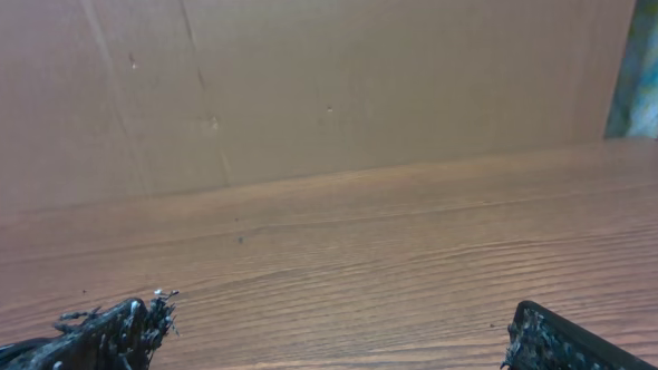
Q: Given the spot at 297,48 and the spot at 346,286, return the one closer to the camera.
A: spot at 346,286
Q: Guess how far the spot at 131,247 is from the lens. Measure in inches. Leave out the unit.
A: 19.7
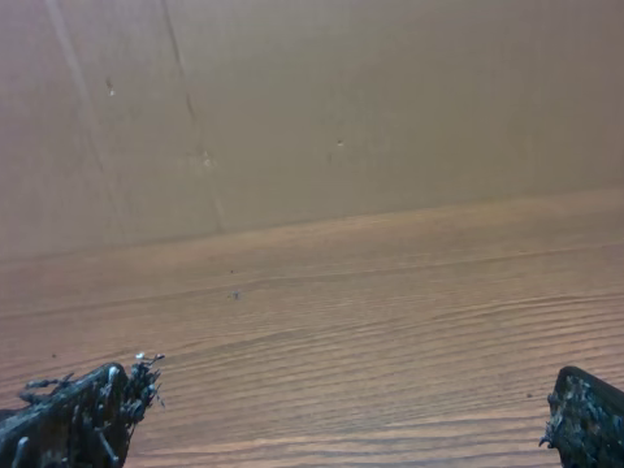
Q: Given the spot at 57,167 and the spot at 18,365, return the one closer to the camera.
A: spot at 18,365
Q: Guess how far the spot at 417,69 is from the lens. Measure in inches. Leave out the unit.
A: 21.2
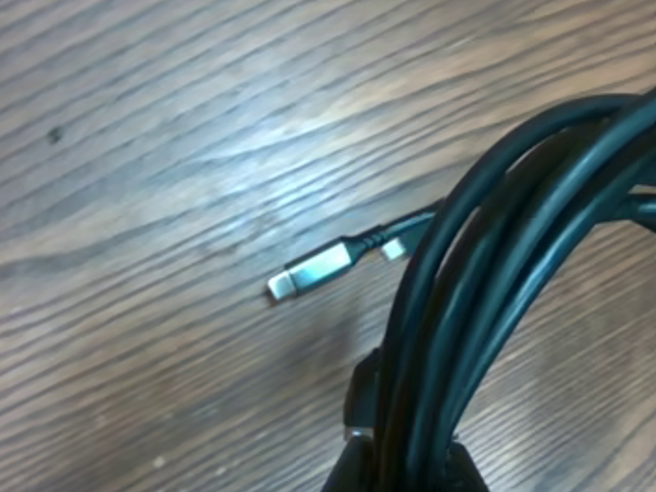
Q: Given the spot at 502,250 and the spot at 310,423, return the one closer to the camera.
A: spot at 502,250
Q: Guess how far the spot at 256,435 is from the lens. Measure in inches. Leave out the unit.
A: 8.3
